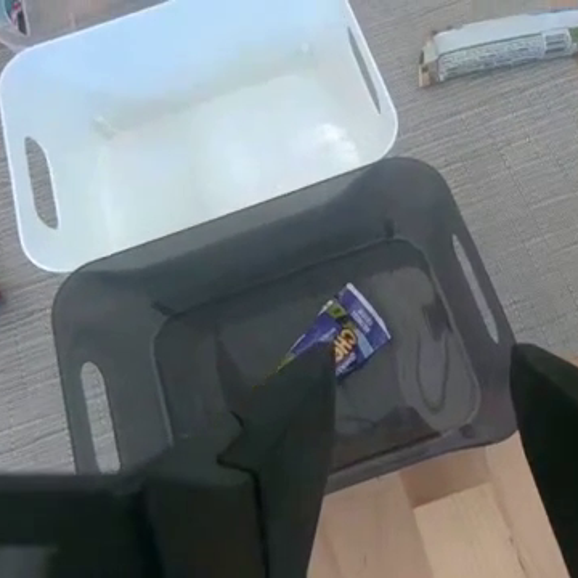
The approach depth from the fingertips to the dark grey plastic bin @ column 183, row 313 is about 7 in.
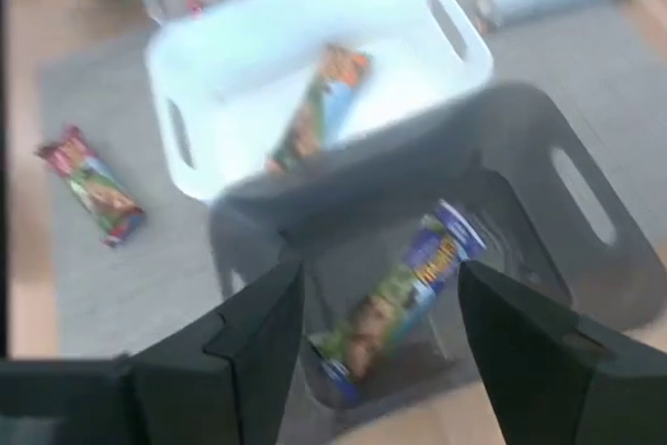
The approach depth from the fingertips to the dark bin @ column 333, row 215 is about 7 in.
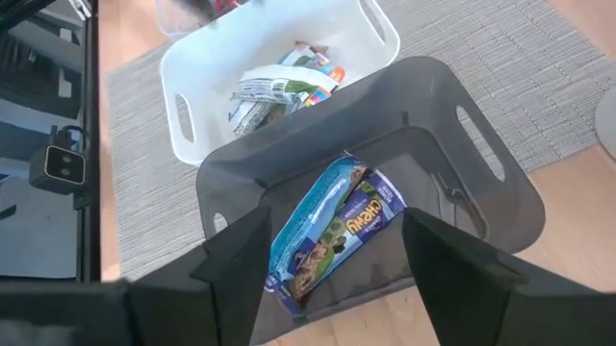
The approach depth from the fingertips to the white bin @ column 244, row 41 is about 10 in.
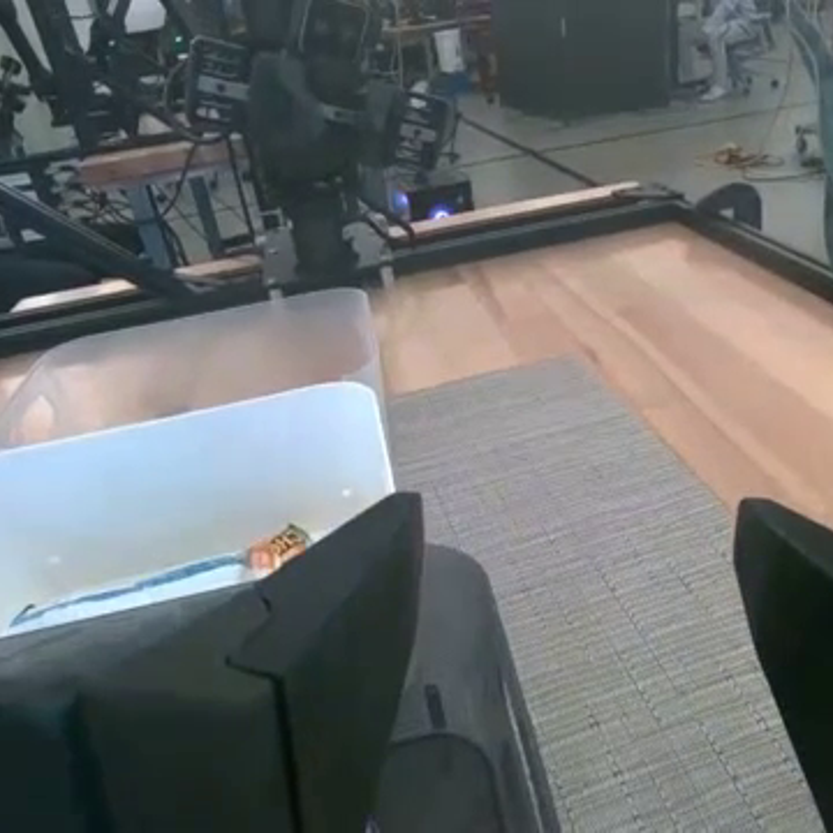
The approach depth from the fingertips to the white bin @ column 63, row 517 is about 9 in.
